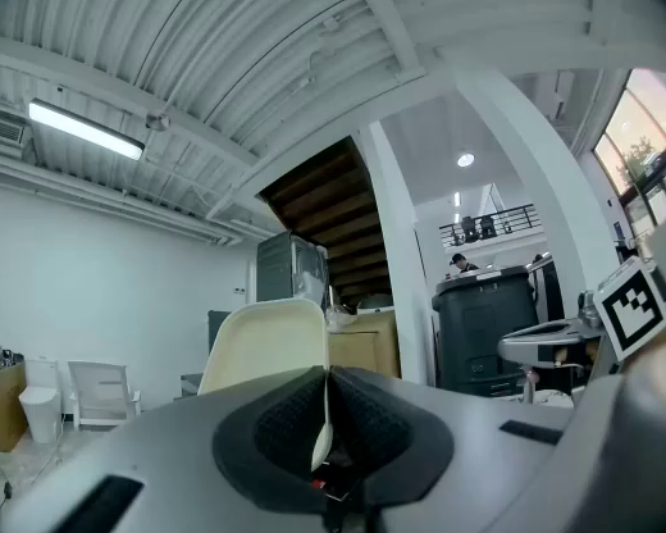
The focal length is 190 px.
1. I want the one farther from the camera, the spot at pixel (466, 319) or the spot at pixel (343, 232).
spot at pixel (343, 232)
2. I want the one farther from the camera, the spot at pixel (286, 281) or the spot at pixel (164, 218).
spot at pixel (164, 218)
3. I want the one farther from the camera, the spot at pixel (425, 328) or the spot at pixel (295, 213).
spot at pixel (295, 213)
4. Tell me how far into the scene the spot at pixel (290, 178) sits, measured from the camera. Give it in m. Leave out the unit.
2.05
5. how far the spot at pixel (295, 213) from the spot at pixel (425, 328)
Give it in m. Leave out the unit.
1.88
